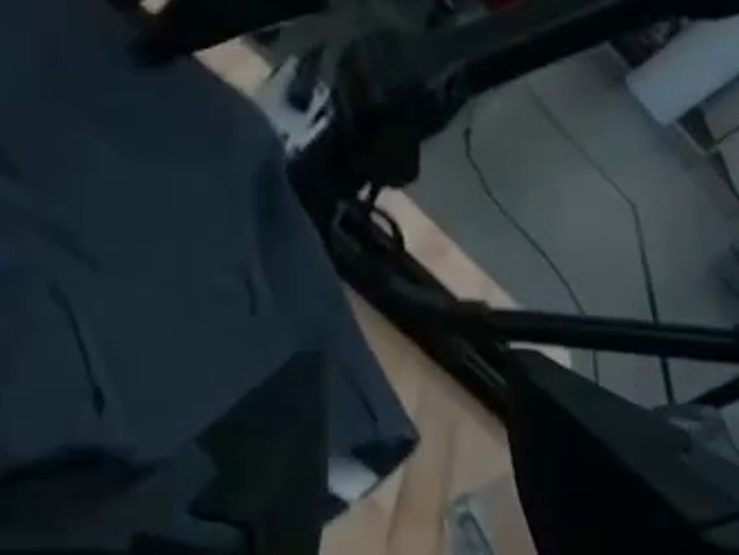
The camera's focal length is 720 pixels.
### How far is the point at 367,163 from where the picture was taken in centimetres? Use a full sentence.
From the lens, the point at 367,163 is about 51.7 cm away.

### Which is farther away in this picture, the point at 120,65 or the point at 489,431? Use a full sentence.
Comparing the point at 489,431 and the point at 120,65, the more distant object is the point at 489,431.

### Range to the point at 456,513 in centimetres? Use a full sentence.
Relative to the camera, the point at 456,513 sits at a depth of 52.0 cm.

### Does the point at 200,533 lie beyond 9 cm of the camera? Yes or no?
no

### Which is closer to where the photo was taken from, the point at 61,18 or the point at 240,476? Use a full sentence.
From the camera's viewpoint, the closer of the point at 61,18 and the point at 240,476 is the point at 240,476.

